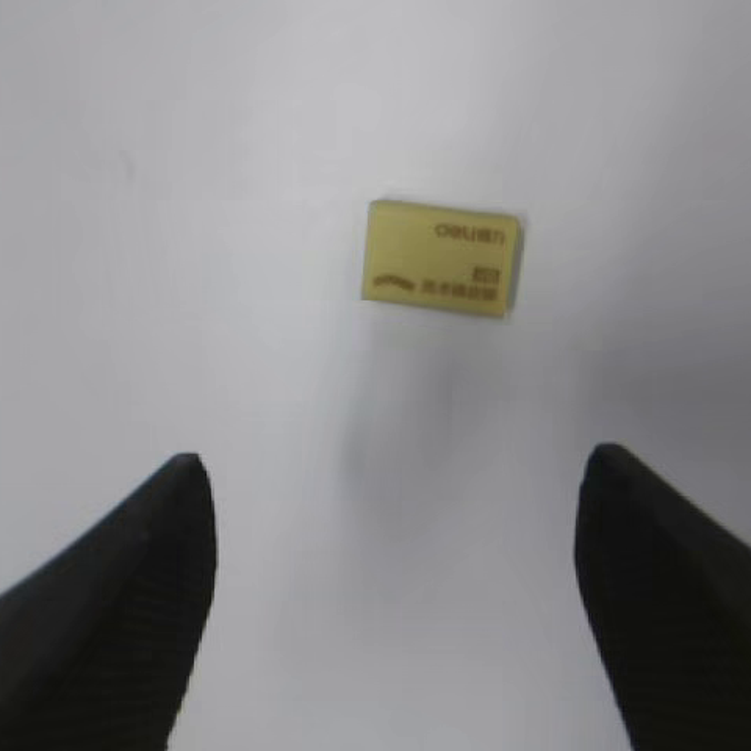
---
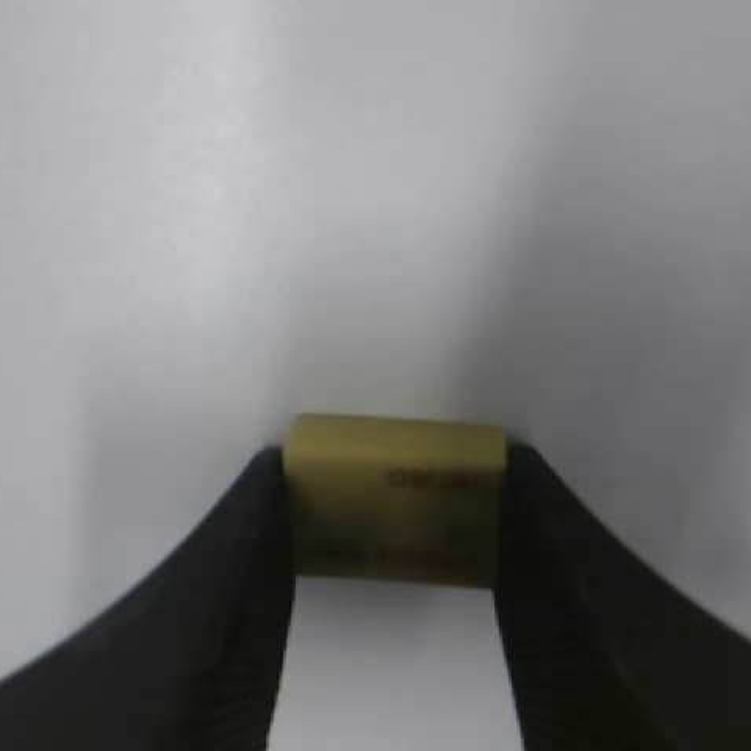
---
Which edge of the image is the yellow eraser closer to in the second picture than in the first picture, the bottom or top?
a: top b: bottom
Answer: b
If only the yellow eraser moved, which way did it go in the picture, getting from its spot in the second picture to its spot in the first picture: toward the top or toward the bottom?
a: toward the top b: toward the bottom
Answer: a
